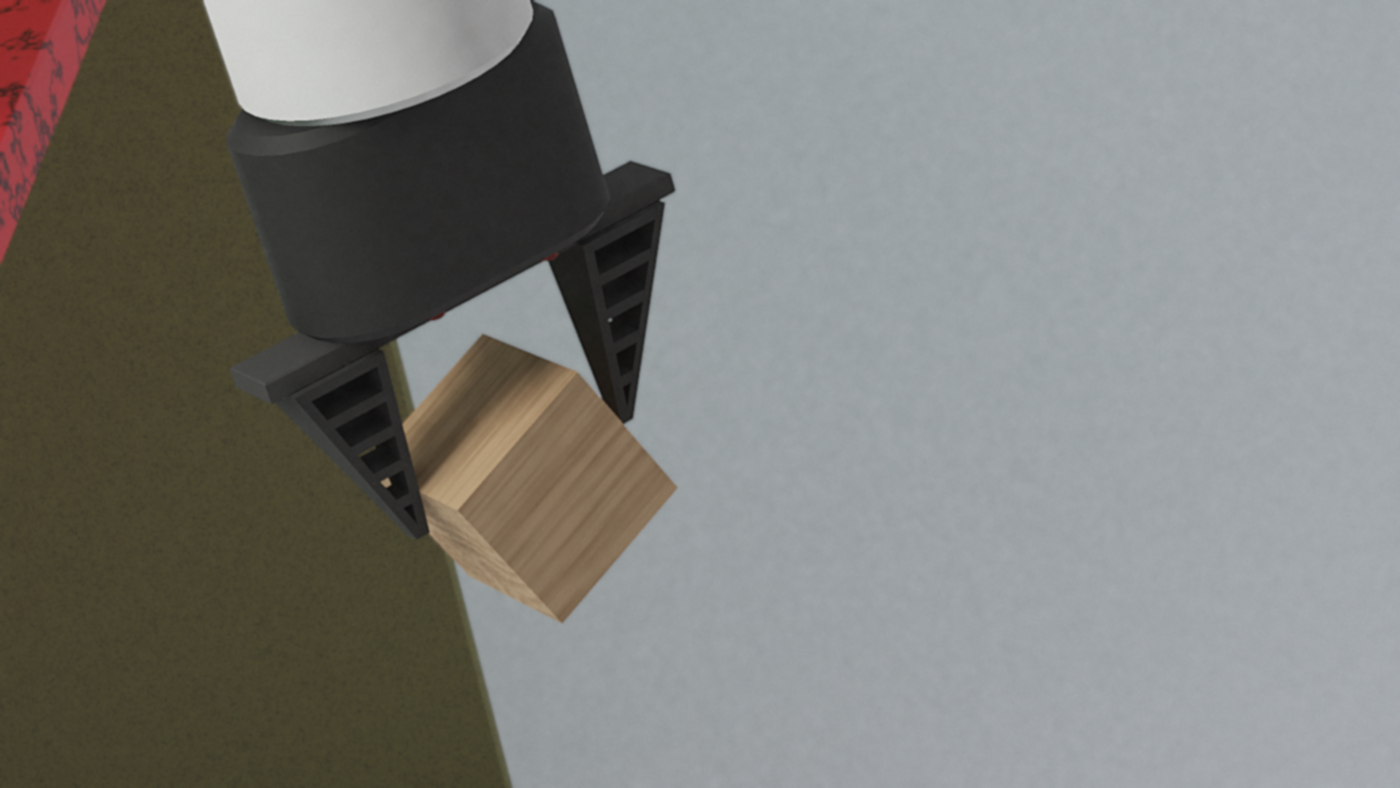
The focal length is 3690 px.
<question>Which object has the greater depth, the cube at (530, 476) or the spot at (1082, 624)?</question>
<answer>spot at (1082, 624)</answer>
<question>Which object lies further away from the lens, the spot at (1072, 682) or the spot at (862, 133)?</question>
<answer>spot at (862, 133)</answer>
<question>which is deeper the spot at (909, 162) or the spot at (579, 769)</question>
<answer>spot at (909, 162)</answer>
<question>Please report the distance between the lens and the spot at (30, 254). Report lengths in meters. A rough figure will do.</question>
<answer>2.1</answer>
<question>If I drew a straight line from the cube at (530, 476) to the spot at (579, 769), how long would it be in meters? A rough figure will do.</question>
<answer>1.4</answer>
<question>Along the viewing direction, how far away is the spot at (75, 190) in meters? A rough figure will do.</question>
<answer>2.1</answer>
